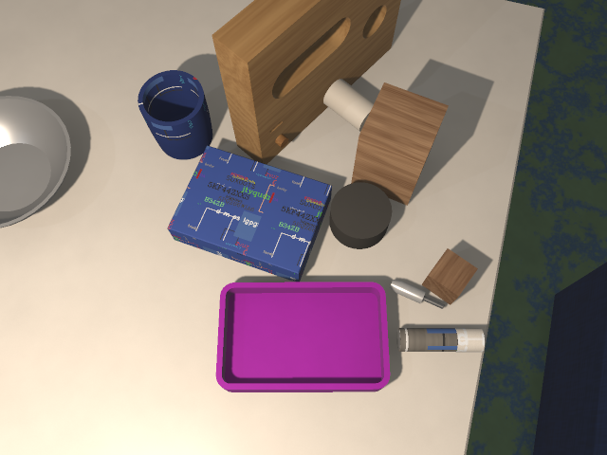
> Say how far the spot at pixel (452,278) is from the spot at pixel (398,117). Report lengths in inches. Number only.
5.2
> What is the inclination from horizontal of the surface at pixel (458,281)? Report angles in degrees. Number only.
0
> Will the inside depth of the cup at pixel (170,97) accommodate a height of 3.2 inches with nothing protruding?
no
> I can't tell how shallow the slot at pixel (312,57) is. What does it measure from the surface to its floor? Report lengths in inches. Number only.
0.6
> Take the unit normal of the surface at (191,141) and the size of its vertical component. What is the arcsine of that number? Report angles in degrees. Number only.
2
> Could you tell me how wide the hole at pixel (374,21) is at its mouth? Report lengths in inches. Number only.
1.2
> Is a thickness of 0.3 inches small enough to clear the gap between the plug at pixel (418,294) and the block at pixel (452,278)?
no
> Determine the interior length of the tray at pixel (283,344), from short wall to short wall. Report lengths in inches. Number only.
4.8
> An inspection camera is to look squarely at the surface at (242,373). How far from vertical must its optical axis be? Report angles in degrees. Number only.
0
